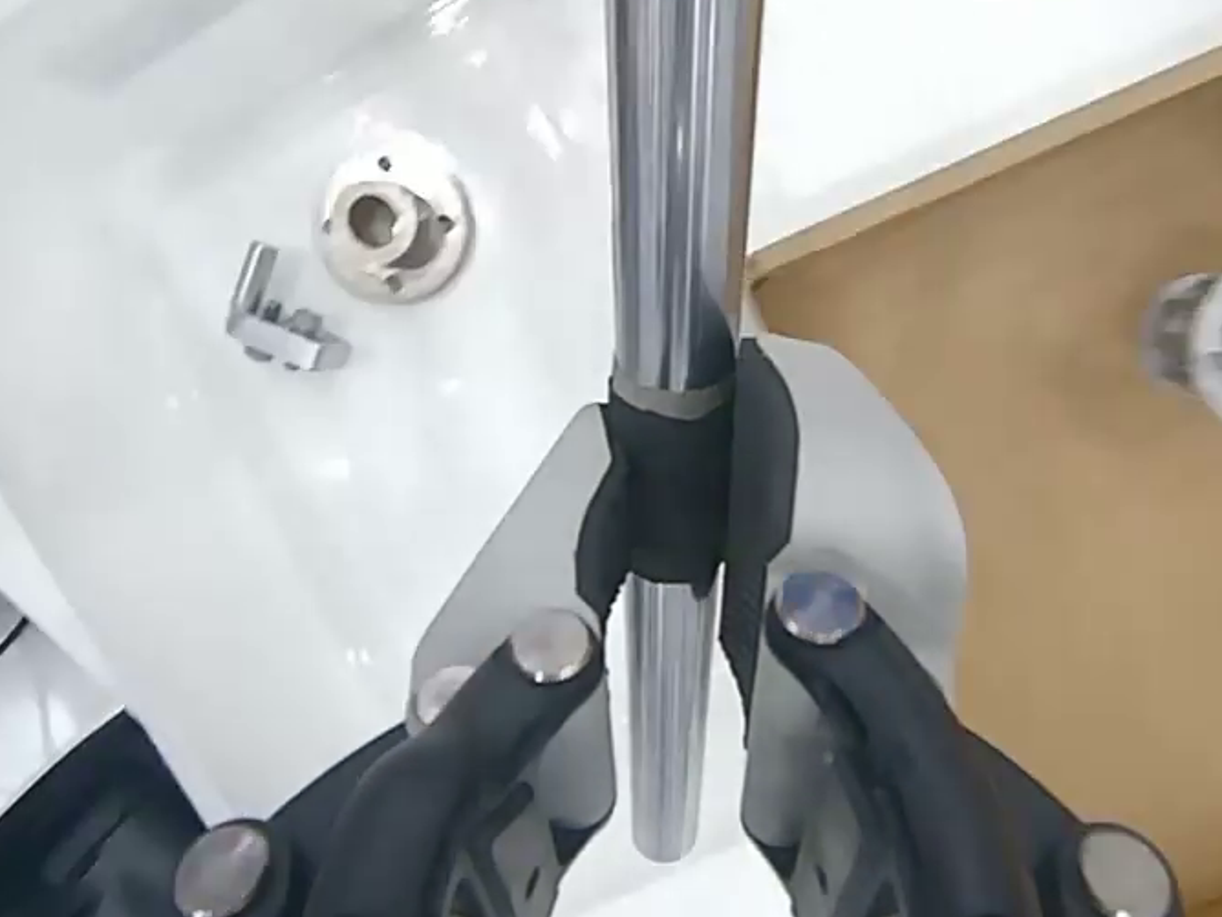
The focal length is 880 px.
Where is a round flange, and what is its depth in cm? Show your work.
Location: (394, 224)
Opposite edges: (357, 153), (428, 296)
Size in the image = sqrt((428 - 357)**2 + (296 - 153)**2) = 160 px
Physical size ~ 5.9 cm
Depth = focal length * physical size / size in the image = 880 * 5.9 / 160 = 32.5 cm
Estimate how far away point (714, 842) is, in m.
0.355
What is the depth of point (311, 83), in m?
0.319
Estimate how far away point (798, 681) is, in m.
0.082
